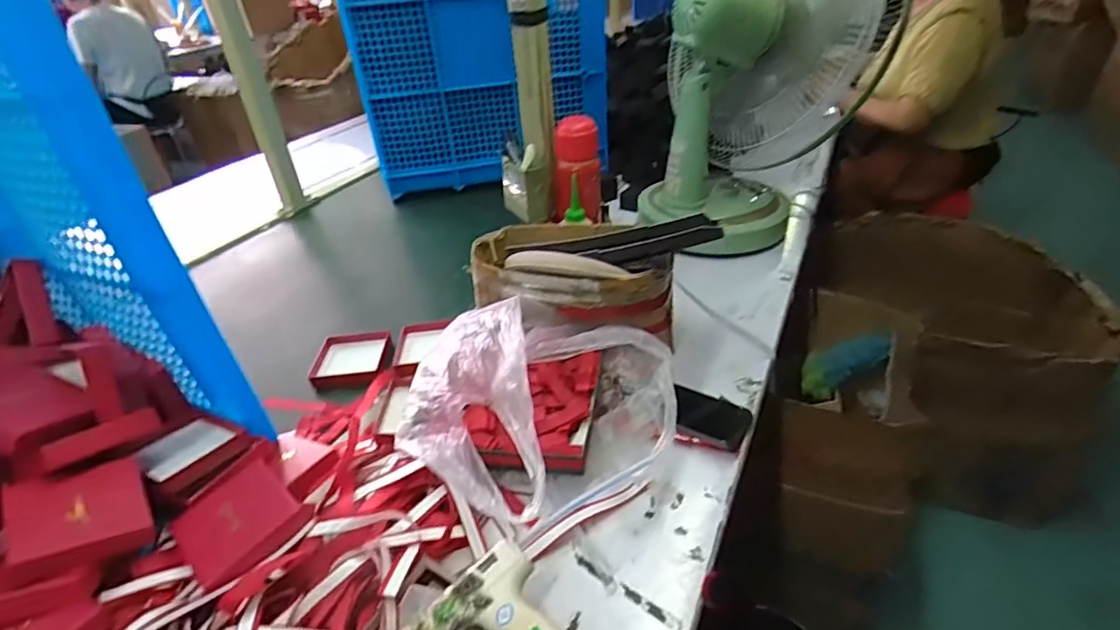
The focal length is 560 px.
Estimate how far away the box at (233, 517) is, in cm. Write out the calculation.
Edges: (186, 563), (287, 488)
True size ≈ 11.3 cm
Apparent size = √((287 − 186)² + (563 − 488)²) = 126 px
Distance from the camera = focal length × true size ÷ apparent size = 560 × 11.3 ÷ 126 = 50.2 cm
